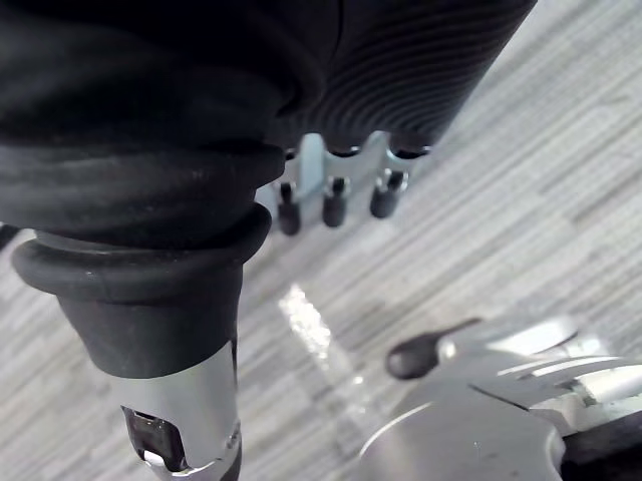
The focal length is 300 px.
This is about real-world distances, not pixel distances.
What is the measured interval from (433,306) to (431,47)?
22.52 inches

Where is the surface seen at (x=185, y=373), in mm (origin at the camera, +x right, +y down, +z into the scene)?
(-29, 28, 70)

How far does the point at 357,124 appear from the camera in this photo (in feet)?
0.248

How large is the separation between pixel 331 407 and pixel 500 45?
63.9 cm

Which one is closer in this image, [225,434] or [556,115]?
[225,434]

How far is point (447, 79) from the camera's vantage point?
0.064m

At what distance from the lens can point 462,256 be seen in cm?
57.0

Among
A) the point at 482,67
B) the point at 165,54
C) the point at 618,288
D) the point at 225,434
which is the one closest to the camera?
the point at 165,54

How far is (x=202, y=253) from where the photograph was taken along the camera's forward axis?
0.057 m

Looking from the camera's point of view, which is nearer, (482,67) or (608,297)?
(482,67)

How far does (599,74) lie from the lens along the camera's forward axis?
553mm

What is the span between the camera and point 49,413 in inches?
31.81

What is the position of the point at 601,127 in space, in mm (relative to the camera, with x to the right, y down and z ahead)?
(530, -229, 539)

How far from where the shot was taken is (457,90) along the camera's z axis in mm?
67

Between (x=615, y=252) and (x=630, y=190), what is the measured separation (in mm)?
113

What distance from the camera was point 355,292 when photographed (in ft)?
2.009

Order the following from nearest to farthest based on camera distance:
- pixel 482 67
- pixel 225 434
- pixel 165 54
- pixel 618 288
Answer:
pixel 165 54, pixel 482 67, pixel 225 434, pixel 618 288

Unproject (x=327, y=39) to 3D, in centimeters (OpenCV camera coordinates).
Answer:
(0.2, -3.3, 4.7)

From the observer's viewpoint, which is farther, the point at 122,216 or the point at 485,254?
the point at 485,254

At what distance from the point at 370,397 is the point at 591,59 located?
77.5 centimetres

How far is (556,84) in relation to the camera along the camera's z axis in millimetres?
569

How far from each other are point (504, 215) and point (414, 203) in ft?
0.529

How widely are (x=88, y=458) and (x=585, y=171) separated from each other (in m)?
1.263
